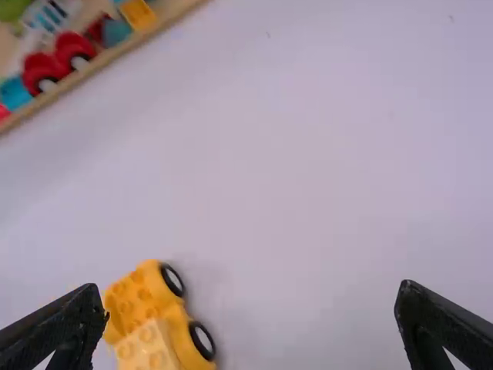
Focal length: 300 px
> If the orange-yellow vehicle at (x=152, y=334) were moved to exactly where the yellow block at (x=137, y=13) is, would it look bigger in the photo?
No.
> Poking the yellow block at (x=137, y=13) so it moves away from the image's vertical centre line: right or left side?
Right.
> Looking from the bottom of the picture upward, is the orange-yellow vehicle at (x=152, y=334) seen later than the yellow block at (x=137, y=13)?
No.
